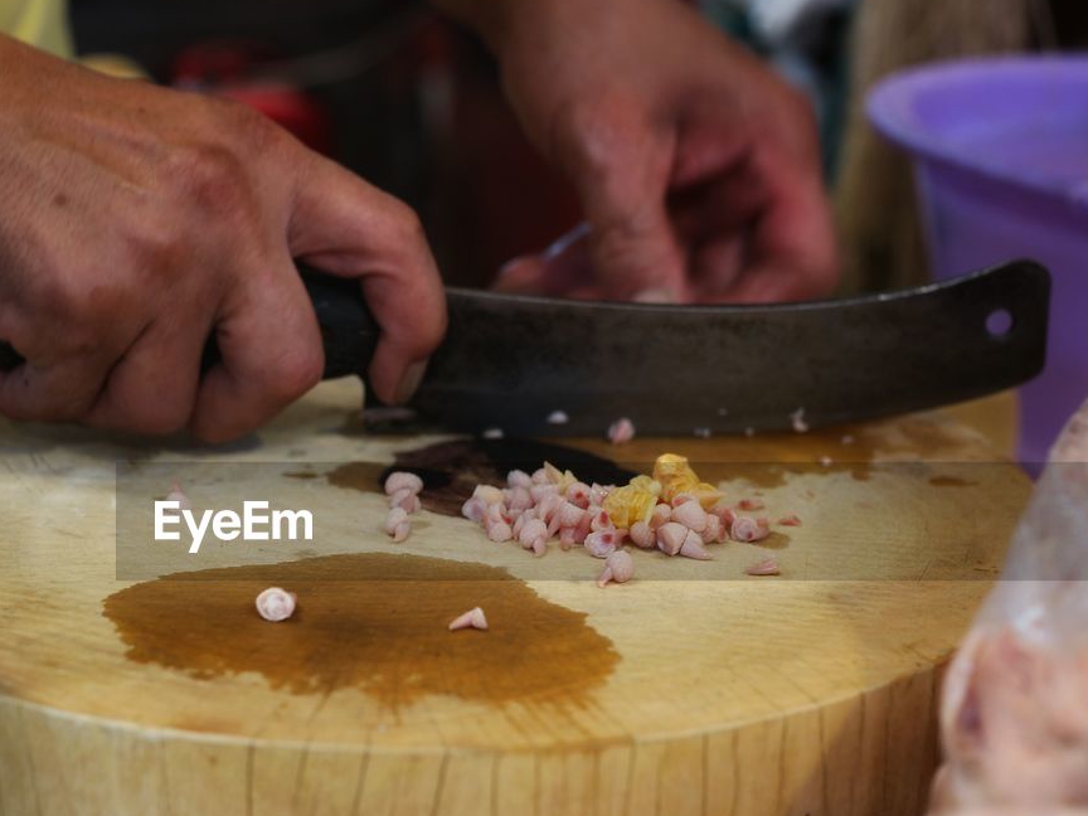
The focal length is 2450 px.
Operator: How much does the meat cleaver measure along its longest side?
a. 152.7 centimetres
b. 17.8 centimetres
c. 36.4 centimetres
d. 74.6 centimetres
Robot: c
Operator: depth of the black knife handle
a. 83.2 centimetres
b. 157.5 centimetres
Robot: a
